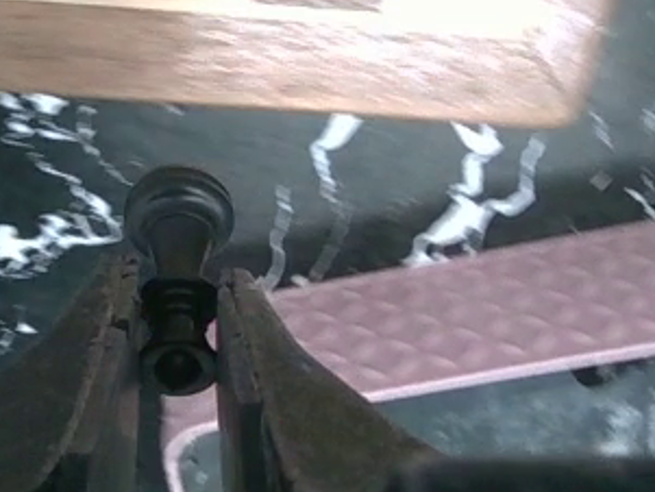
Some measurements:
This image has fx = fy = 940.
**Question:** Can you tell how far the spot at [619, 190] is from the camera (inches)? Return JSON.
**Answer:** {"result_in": 10.9}

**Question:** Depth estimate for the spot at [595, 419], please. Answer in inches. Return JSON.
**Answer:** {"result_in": 12.6}

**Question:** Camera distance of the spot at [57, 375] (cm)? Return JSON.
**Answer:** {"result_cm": 9.5}

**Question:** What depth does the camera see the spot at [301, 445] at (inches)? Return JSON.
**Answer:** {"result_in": 3.1}

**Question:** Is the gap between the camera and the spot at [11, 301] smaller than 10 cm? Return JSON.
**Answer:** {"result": false}

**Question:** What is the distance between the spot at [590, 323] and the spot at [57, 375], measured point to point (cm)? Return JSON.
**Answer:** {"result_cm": 18.3}

